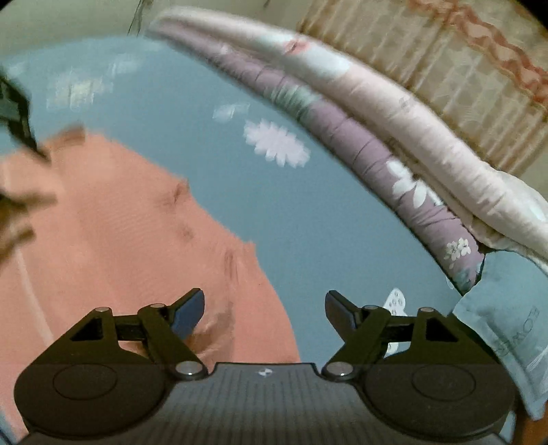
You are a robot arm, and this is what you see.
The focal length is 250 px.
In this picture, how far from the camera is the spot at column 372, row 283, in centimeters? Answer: 33.0 centimeters.
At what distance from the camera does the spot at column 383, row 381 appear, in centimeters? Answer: 4.8 centimeters.
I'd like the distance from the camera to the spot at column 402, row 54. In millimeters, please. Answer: 1350 millimeters.
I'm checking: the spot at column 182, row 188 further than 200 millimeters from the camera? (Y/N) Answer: Y.
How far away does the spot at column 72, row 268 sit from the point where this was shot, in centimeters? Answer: 18.0 centimeters.
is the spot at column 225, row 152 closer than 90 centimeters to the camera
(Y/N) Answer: Y.
